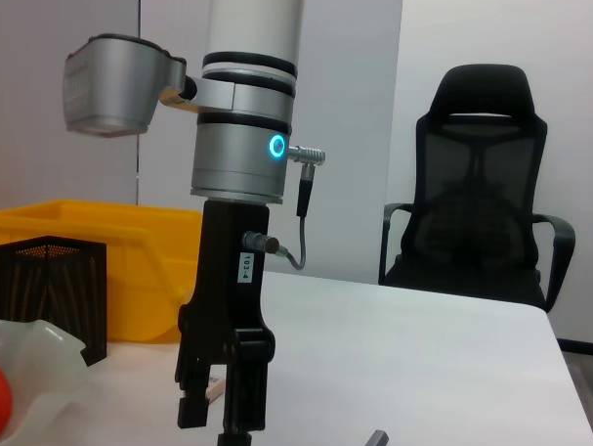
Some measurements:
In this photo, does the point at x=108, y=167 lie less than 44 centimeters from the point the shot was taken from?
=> nope
